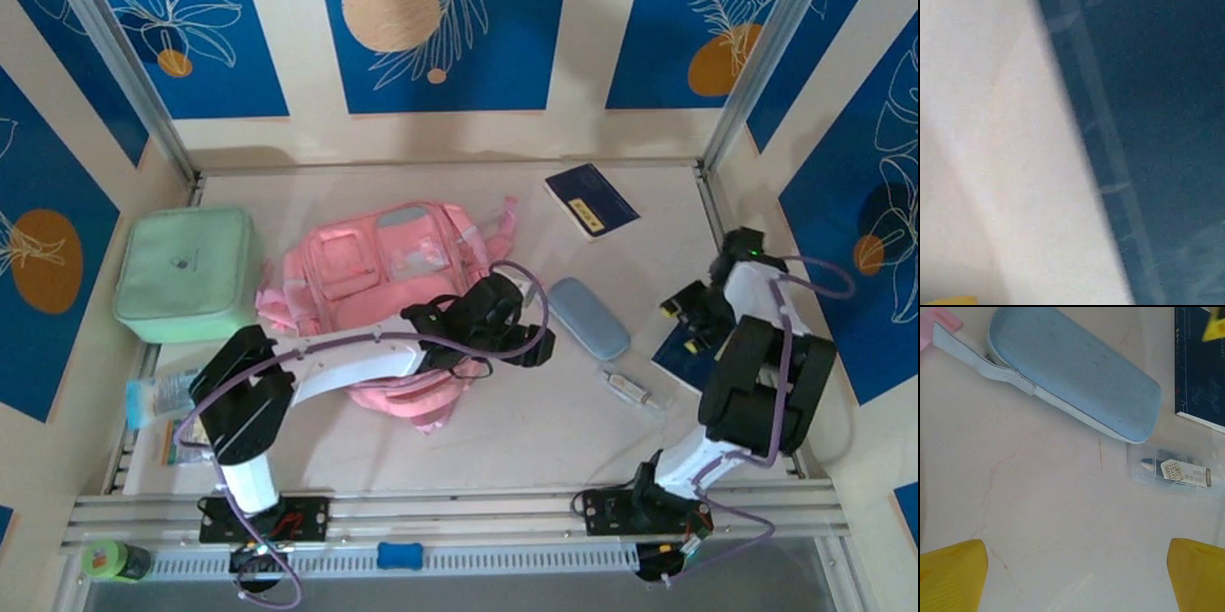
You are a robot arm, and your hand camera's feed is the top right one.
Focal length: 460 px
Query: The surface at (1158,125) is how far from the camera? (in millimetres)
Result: 121 mm
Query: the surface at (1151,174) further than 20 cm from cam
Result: no
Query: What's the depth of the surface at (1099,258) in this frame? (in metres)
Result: 0.155 m
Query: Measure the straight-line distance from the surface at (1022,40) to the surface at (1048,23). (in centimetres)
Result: 1.5 cm
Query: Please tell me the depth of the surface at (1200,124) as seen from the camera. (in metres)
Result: 0.117 m
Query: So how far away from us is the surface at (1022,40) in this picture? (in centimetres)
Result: 13.3 cm
